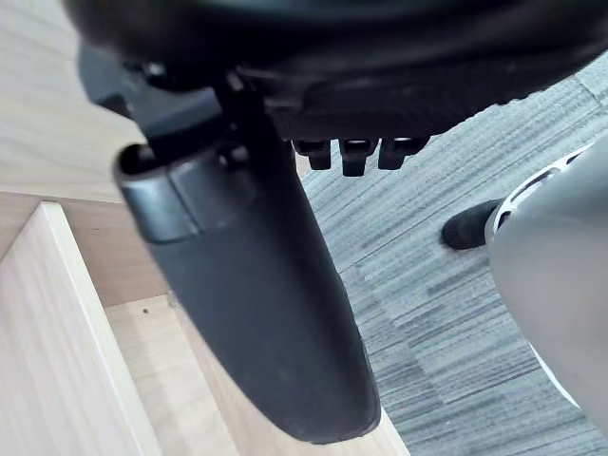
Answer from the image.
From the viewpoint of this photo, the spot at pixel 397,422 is 0.586 metres away.
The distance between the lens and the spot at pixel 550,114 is 0.484 metres.
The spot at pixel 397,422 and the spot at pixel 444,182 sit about 0.491 metres from each other.
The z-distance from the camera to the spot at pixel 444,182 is 0.551 metres.
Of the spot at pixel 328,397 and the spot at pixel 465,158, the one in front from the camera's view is the spot at pixel 328,397.
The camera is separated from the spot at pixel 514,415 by 0.504 metres.
